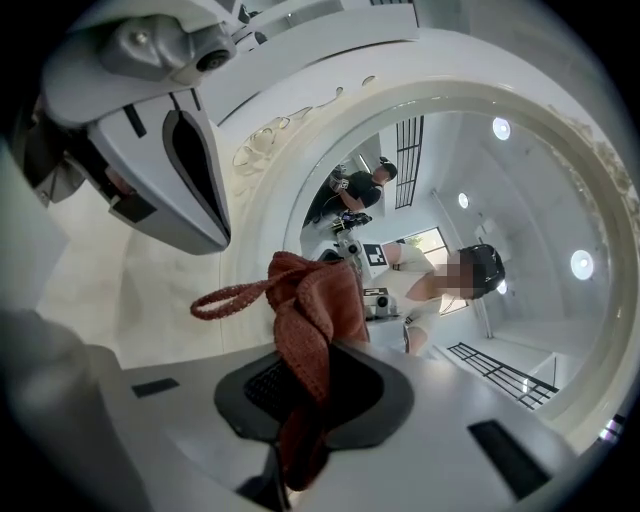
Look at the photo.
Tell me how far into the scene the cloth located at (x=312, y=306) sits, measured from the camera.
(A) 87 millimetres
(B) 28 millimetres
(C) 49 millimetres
A
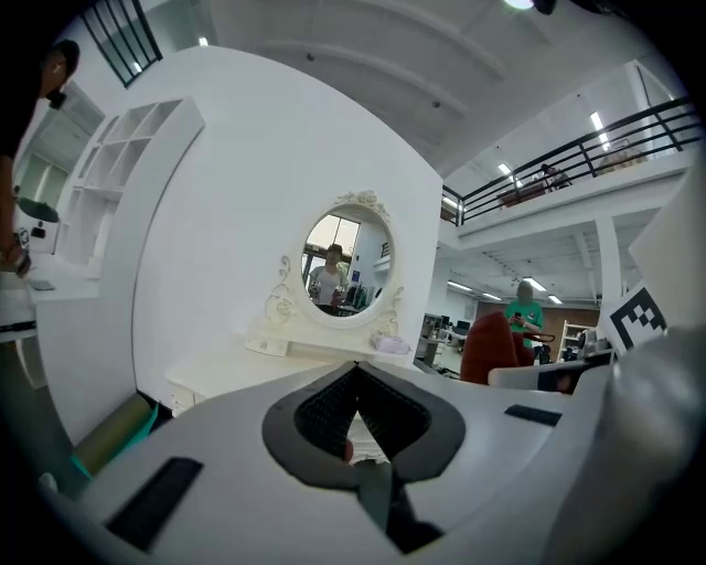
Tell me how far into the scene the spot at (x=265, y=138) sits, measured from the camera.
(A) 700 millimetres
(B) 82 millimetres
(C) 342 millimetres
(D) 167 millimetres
A
